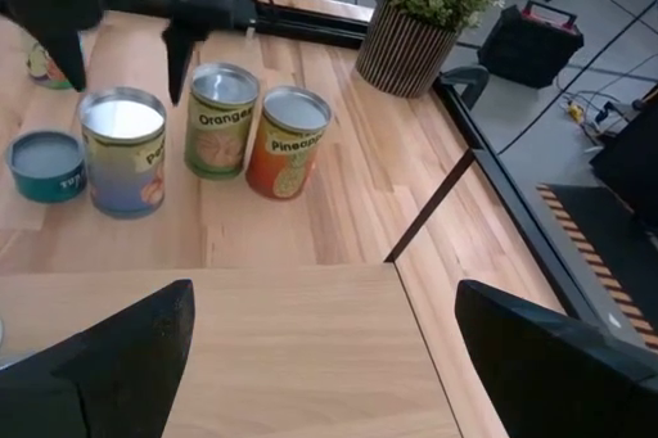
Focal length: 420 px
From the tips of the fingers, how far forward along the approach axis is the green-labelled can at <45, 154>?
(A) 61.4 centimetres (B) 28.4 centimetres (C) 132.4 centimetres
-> B
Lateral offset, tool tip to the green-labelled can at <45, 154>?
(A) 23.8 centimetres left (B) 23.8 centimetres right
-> A
